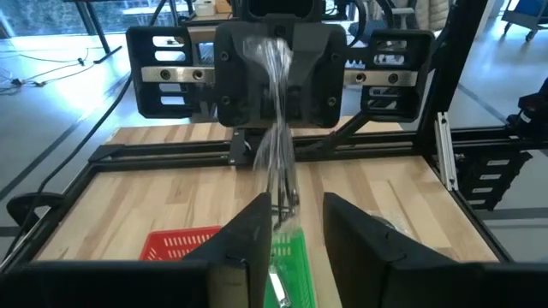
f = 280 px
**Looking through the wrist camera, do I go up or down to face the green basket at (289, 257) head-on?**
down

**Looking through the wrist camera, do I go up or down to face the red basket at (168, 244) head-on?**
down

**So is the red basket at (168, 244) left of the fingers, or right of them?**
left

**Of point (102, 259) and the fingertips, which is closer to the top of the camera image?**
the fingertips

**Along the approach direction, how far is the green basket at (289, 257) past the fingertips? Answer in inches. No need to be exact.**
9

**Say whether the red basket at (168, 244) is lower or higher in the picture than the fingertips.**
lower

